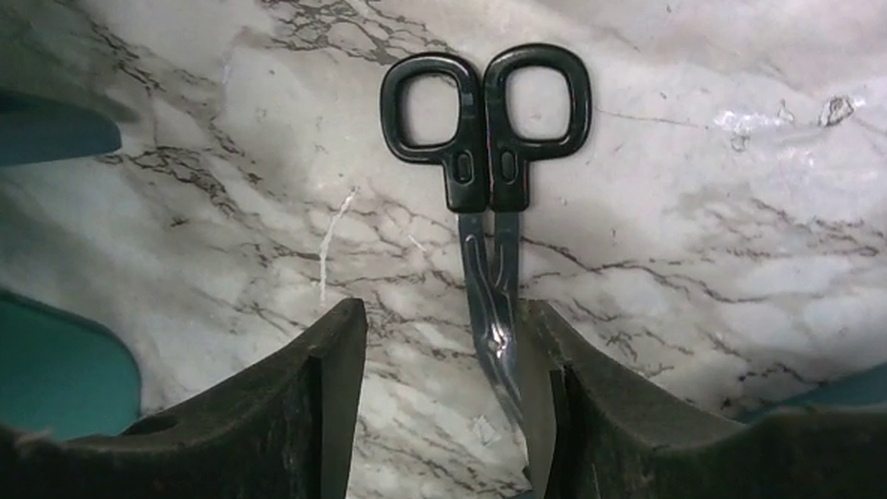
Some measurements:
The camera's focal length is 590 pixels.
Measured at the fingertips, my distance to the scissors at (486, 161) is 51 mm.
